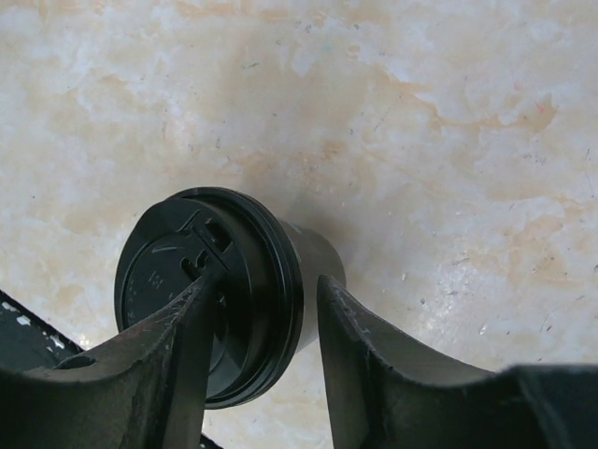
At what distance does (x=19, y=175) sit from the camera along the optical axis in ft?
0.928

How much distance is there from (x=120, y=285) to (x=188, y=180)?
0.107 meters

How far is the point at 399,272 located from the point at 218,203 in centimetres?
12.9

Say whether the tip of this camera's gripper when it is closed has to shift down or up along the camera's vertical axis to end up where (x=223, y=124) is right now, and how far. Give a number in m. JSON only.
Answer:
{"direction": "up", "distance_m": 0.085}

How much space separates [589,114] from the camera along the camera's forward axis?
0.728ft

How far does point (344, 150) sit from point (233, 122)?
0.237 ft

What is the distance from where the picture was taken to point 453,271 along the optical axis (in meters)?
0.238

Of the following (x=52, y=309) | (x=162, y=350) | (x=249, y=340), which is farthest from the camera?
(x=52, y=309)

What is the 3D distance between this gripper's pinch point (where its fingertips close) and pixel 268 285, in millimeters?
3

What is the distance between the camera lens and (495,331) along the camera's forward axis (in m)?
0.237

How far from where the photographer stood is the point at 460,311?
0.239 meters

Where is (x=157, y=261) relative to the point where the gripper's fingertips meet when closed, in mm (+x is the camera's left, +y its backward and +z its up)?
(46, -13, 6)

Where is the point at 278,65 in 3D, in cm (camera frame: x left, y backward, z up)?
(1.3, -24.7, 9.7)

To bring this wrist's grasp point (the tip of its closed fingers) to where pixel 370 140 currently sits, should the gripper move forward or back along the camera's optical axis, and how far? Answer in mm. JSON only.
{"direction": "forward", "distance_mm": 93}

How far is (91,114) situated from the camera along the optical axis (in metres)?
0.270

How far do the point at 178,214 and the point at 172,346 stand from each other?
0.278 ft

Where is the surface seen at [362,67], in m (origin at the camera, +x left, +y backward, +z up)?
(-0.037, -0.239, 0.092)

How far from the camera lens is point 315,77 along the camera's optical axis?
24.4 cm

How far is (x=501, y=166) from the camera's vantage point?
0.231m

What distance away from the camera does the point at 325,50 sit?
0.242 m

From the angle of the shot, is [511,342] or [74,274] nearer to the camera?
[511,342]

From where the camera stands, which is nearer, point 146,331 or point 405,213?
point 146,331

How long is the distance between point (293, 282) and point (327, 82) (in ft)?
0.458

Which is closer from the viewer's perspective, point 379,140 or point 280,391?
point 379,140

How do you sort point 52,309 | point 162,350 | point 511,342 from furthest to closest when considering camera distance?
1. point 52,309
2. point 511,342
3. point 162,350

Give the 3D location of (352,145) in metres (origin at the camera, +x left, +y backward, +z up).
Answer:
(-0.031, -0.243, 0.047)

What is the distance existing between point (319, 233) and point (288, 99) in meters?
0.084
